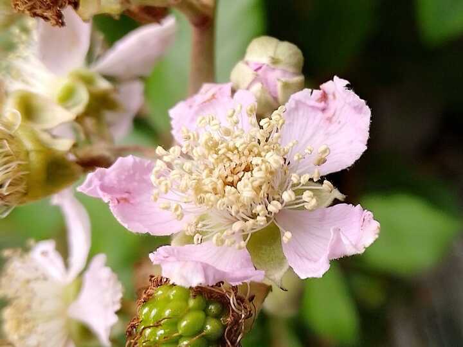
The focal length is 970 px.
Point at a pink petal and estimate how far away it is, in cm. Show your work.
Pixel: (205, 264)
Opposite edges: (151, 260), (263, 272)
Span in the image = √((263 − 151)² + (272 − 260)²) = 113 px
Physical span ≈ 1.0 cm
Depth = focal length × physical span / span in the image = 970 × 1.0 / 113 = 8.6 cm
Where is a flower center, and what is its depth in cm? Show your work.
Pixel: (232, 176)
Opposite edges: (154, 191), (325, 160)
Span in the image = √((325 − 154)² + (191 − 160)²) = 174 px
Physical span ≈ 1.7 cm
Depth = focal length × physical span / span in the image = 970 × 1.7 / 174 = 9.5 cm
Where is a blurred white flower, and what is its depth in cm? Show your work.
Pixel: (85, 77)
Opposite edges: (2, 68), (152, 68)
Span in the image = 152 − 2 = 150 px
Physical span ≈ 1.9 cm
Depth = focal length × physical span / span in the image = 970 × 1.9 / 150 = 12.3 cm
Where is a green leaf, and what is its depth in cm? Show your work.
Pixel: (409, 234)
Opposite edges: (365, 252), (460, 229)
Span in the image = √((460 − 365)² + (252 − 229)²) = 98 px
Physical span ≈ 1.5 cm
Depth = focal length × physical span / span in the image = 970 × 1.5 / 98 = 14.8 cm
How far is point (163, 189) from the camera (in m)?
0.10
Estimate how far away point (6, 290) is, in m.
0.13
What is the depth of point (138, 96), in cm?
13.4
